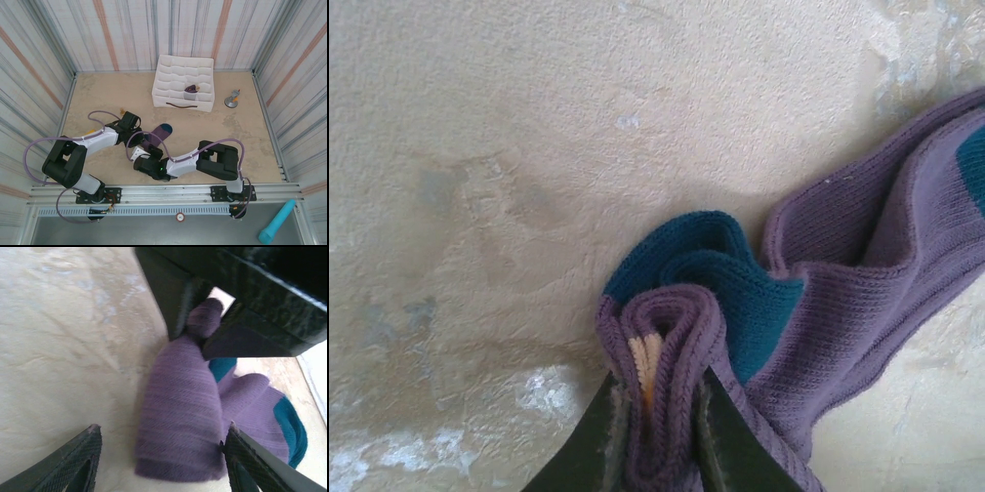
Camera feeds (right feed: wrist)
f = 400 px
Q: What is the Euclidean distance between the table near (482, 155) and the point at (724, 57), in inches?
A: 2.5 in
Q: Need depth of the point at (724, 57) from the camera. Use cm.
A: 10.0 cm
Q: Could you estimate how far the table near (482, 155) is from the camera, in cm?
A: 8.3 cm
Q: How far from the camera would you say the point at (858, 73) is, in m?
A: 0.119 m
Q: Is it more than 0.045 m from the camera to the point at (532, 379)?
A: yes
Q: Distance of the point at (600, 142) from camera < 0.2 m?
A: yes
